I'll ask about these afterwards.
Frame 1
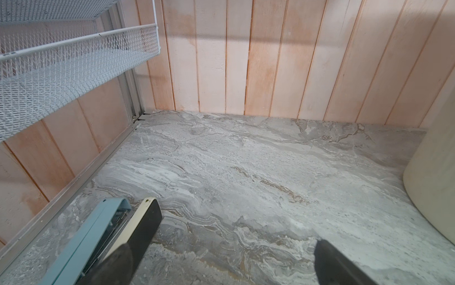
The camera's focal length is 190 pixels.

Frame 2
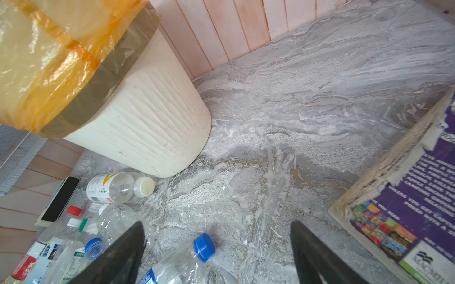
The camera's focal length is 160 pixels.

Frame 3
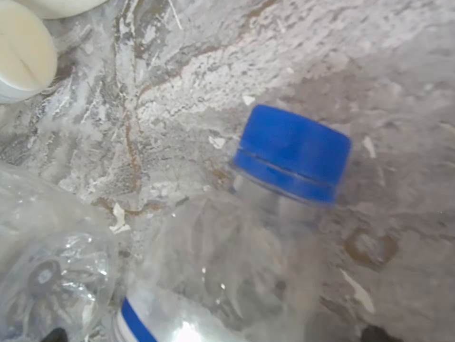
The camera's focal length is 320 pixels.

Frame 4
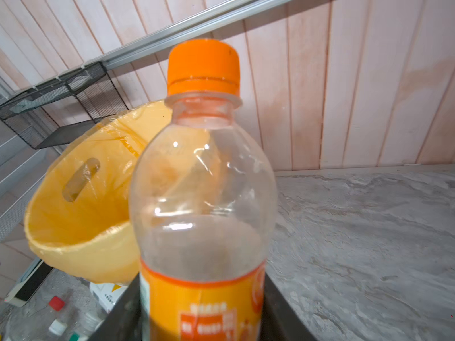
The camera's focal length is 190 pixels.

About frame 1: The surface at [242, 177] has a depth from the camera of 29.3 cm.
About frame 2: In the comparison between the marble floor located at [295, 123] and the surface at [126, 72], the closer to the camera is the surface at [126, 72].
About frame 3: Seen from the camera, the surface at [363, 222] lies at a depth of 10.2 cm.
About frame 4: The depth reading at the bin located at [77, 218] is 27.8 cm.
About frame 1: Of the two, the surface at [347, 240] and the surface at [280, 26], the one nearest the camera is the surface at [347, 240].
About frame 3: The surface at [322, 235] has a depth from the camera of 10.7 cm.
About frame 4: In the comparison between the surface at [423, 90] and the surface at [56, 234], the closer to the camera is the surface at [56, 234].
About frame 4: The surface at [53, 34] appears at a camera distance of 41.7 cm.
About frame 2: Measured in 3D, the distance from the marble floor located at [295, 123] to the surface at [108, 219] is 38.3 cm.
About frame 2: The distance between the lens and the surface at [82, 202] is 50.0 cm.
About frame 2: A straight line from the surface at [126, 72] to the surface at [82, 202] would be 50.8 cm long.
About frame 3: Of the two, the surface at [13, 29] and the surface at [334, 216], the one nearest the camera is the surface at [334, 216].
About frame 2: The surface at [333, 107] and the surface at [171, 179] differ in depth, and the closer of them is the surface at [333, 107].
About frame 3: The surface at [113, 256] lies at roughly 14.2 cm from the camera.
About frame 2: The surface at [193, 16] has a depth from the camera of 45.1 cm.
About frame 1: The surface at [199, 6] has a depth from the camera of 38.6 cm.
